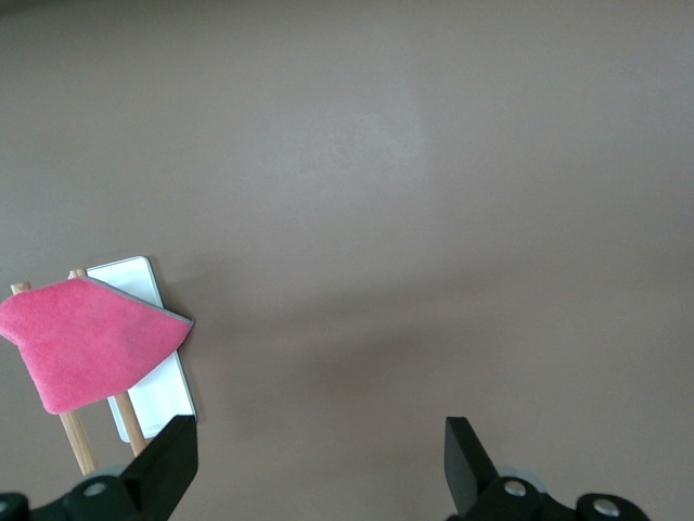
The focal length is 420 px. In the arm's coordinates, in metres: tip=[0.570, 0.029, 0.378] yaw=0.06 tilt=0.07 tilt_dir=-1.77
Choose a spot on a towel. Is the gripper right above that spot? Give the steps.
Towel: pixel (92, 342)
Going straight down, the gripper lands at: (347, 268)
Error right in the picture ≈ -0.270 m
Error up in the picture ≈ -0.057 m
Picture right, in the arm's axes = (cos(yaw), sin(yaw)) = (cos(0.06), sin(0.06)) = (0.998, 0.060)
Picture up, in the arm's axes = (-sin(yaw), cos(yaw)) = (-0.060, 0.998)
Move = error right × picture right + error up × picture up = -0.270 × (0.998, 0.060) + (-0.057) × (-0.060, 0.998) = (-0.266, -0.073) m
Target = tip + move = (0.570, 0.029) + (-0.266, -0.073) = (0.304, -0.044) m
Distance to move = √((-0.266)² + (-0.073)²) = 0.276 m
Lined up (within 0.02 m)? 0.276 ≥ 0.02, so no
